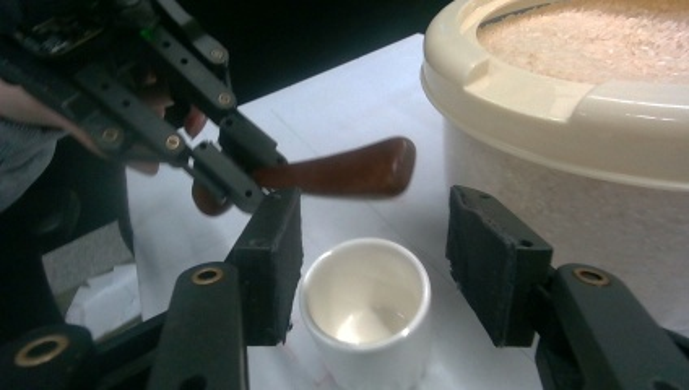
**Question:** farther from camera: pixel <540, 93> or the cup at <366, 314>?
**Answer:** cup at <366, 314>

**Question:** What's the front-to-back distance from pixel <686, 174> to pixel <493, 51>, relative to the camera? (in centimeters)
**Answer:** 7.5

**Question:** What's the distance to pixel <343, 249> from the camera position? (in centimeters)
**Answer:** 19.1

